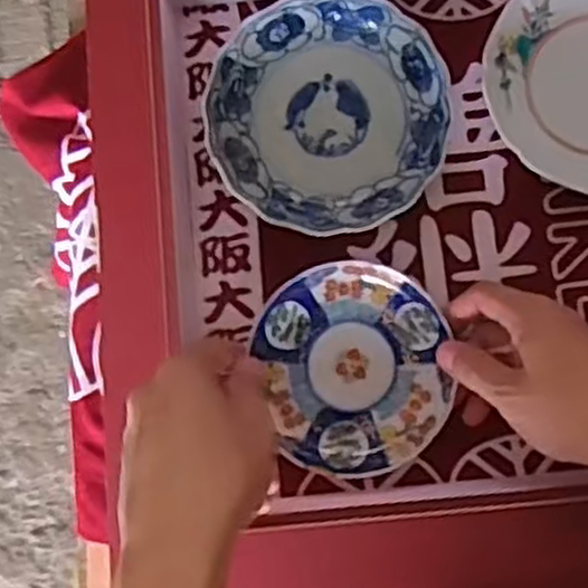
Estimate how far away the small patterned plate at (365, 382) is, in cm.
51.2
